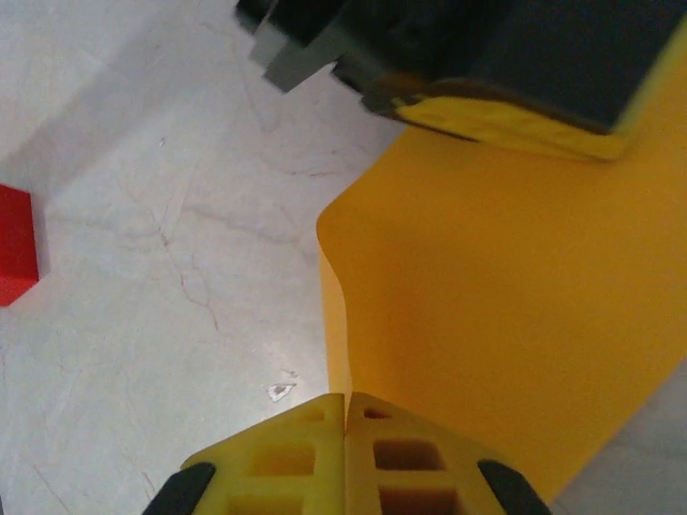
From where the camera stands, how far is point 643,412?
0.101m

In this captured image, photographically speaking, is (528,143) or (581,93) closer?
(581,93)

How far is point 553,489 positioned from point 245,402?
101 millimetres

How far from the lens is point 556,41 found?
7.0 centimetres

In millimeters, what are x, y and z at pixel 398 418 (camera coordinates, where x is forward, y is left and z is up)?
(77, -11, -29)

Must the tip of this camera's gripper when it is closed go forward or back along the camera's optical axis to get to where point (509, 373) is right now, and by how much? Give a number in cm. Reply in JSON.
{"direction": "forward", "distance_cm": 2.2}

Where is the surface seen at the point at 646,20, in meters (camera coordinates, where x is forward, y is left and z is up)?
(0.075, -0.055, 0.043)

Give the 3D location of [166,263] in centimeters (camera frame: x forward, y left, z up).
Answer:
(18.8, 7.7, -0.2)

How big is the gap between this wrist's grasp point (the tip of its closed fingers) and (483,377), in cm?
4.6

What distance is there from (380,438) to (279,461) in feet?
0.059

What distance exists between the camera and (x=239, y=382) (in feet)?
0.513

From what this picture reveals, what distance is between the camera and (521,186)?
124mm

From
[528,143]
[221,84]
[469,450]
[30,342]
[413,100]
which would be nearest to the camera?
[469,450]

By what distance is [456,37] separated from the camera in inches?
2.84

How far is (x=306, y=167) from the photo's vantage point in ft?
0.536

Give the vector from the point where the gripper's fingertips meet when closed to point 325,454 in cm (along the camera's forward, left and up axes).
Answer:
(-2.7, 0.4, 0.5)

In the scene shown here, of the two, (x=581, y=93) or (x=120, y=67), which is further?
(x=120, y=67)

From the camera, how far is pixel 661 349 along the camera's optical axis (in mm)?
101

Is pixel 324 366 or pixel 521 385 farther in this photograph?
pixel 324 366

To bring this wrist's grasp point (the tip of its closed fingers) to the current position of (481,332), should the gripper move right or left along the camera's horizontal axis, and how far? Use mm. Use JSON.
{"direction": "right", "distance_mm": 39}

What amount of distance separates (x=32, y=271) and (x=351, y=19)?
0.241 metres

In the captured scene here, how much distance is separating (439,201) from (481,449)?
8.4cm

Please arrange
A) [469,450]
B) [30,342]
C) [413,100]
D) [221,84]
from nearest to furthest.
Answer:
[469,450]
[413,100]
[221,84]
[30,342]

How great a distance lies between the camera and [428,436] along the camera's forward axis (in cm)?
7.0

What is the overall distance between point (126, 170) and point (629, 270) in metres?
0.220

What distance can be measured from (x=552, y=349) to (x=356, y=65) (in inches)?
3.40

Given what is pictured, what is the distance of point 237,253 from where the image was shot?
0.558 feet
